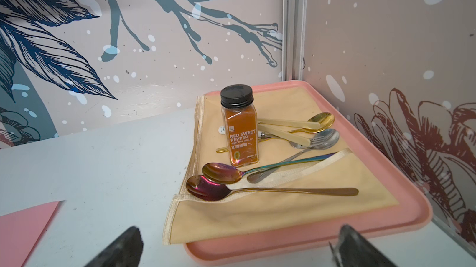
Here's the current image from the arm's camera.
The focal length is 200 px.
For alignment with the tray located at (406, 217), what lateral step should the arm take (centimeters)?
right by 17.3 centimeters
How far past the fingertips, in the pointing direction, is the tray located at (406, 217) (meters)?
about 0.086 meters
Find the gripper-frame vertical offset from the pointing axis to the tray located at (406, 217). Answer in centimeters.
down by 9.0 centimeters
